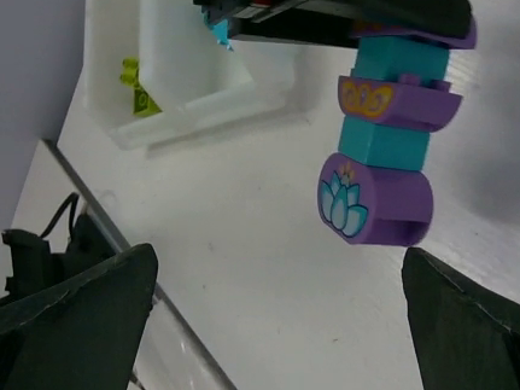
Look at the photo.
Is a left pan the correct fix for the turquoise brick at column 374, row 145 being off-centre? Answer: no
Scanning this photo from top to bottom, which do you reach first, the turquoise brick at column 374, row 145 or the purple lego at column 377, row 205? Answer: the turquoise brick
If pixel rows were numbered from the bottom of the photo upward, which of the purple lego at column 377, row 205 or the turquoise brick at column 374, row 145 would sit on a lower-numbered row? Answer: the purple lego
